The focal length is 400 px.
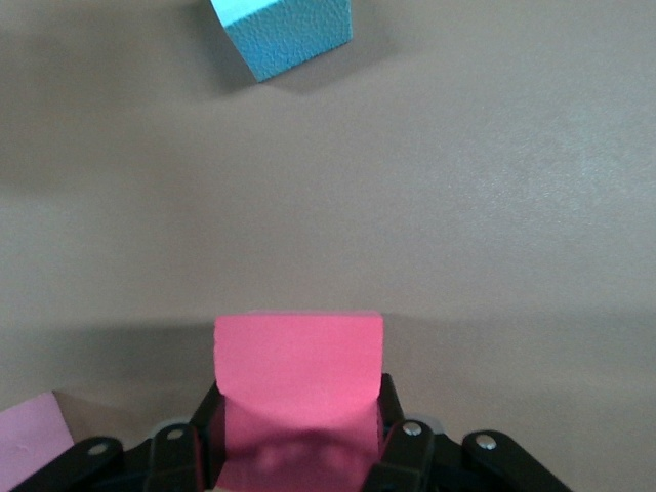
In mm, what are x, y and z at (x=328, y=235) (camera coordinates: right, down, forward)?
(-1, -7, 222)

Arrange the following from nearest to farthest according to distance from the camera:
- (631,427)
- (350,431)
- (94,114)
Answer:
(350,431)
(631,427)
(94,114)

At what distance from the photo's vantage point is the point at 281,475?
132 mm

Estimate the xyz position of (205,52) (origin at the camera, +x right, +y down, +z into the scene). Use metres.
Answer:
(-0.073, -0.114, 0.231)

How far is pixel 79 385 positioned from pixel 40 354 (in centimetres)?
3.1

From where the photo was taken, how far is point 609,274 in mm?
208

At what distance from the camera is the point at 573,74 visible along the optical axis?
0.212 meters

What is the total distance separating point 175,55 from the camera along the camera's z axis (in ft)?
0.763

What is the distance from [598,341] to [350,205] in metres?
0.150

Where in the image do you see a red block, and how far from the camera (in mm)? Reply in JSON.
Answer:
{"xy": [296, 375], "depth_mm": 135}

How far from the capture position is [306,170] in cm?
22.4

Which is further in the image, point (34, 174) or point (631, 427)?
point (34, 174)

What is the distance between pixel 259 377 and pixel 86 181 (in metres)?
0.179

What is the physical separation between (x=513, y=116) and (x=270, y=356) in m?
0.180

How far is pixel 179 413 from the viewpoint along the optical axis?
227 millimetres

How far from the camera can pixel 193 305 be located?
228 mm

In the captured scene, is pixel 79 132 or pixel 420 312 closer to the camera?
pixel 420 312

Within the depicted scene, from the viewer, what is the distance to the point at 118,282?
9.15 inches
